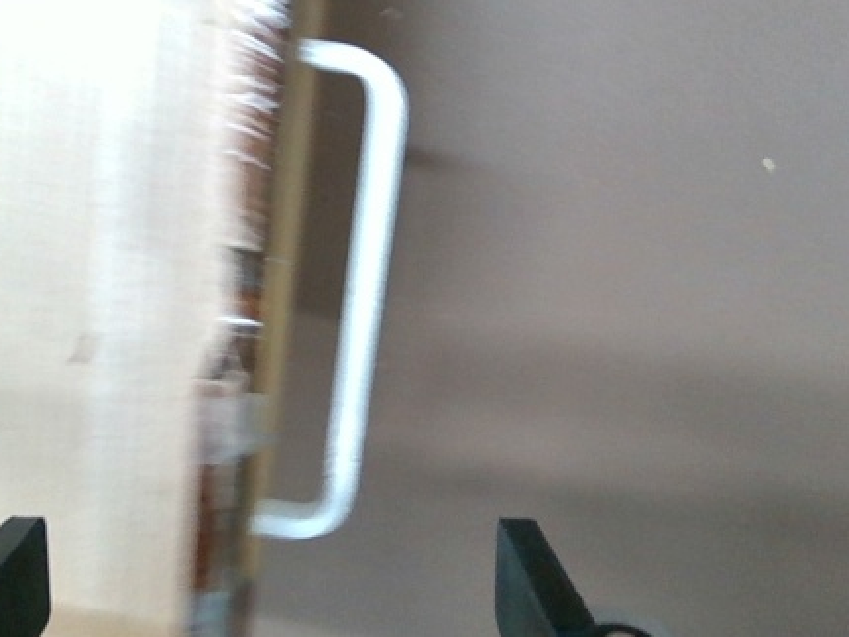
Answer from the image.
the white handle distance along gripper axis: 94 mm
